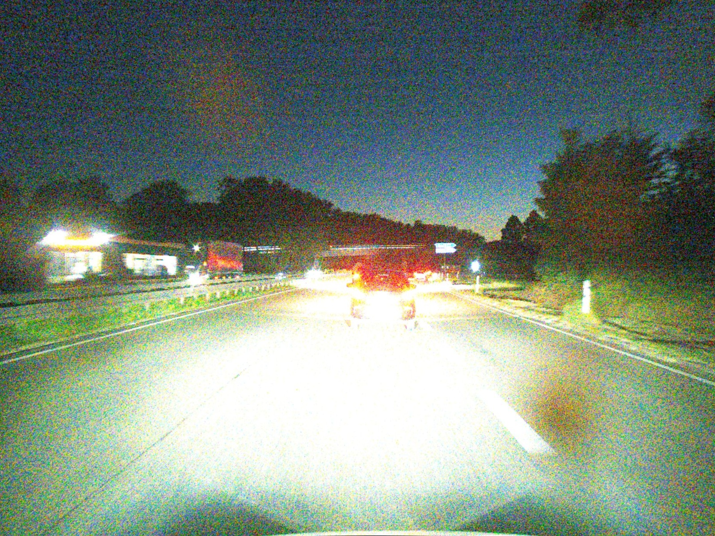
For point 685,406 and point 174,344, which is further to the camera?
point 174,344

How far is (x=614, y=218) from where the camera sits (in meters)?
27.6

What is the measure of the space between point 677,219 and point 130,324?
50.3 feet

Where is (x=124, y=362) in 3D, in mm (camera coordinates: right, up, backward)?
(-3648, -1419, -11411)

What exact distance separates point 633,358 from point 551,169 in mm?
19125

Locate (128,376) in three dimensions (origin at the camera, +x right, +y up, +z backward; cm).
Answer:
(-317, -144, -1009)

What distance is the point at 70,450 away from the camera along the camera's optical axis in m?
6.03

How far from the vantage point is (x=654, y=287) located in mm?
21151

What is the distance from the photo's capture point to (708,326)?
677 inches

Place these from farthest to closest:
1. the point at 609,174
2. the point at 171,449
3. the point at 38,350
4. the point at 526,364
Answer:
the point at 609,174 → the point at 38,350 → the point at 526,364 → the point at 171,449

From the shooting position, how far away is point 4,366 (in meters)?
10.9

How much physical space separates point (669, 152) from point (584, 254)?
18.6ft

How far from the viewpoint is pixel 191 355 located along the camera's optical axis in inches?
490

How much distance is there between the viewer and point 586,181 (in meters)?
29.7

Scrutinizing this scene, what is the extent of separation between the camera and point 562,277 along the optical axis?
98.2 ft

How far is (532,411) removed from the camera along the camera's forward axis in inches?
312

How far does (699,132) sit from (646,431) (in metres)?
11.9

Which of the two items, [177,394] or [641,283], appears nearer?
[177,394]

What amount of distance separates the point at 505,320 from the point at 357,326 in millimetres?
6518

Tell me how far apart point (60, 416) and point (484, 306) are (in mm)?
24103

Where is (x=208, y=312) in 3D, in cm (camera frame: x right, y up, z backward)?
(-486, -140, -2376)

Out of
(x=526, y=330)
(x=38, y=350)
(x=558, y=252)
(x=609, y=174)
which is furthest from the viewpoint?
(x=558, y=252)

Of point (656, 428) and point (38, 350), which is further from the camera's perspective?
point (38, 350)
